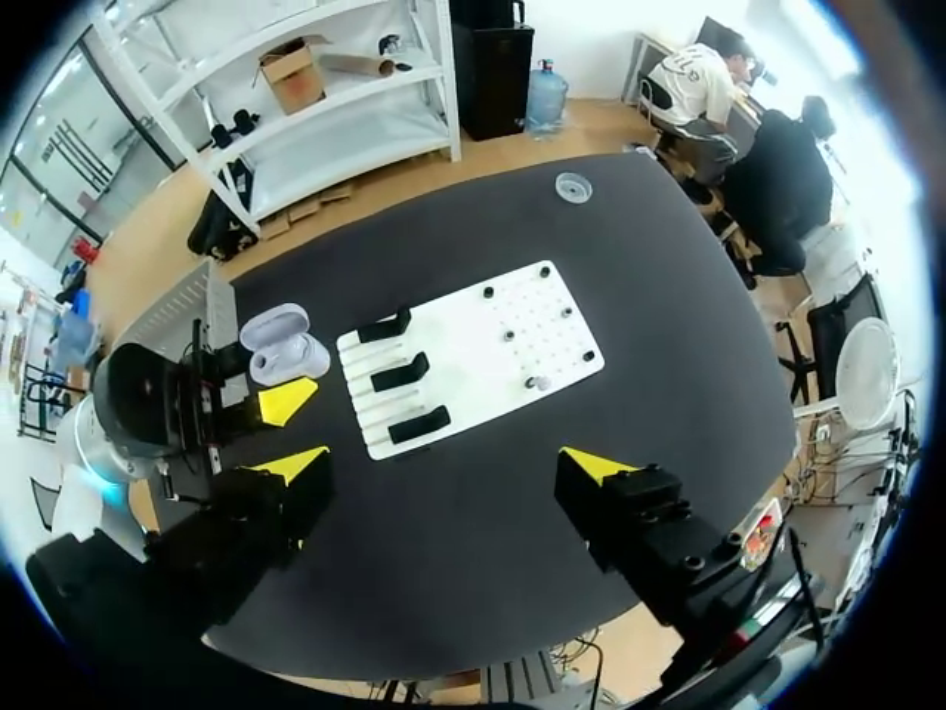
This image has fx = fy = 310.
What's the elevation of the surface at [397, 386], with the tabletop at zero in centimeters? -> 2.2 centimeters.
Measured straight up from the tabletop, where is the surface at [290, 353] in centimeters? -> 19.8 centimeters.
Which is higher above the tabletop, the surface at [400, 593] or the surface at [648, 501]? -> The surface at [648, 501].
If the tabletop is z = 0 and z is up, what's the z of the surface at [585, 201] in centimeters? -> 0.0 centimeters.
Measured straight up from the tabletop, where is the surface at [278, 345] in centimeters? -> 19.8 centimeters.
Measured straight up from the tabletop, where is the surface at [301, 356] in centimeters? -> 19.7 centimeters.
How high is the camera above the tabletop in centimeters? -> 35.6 centimeters.
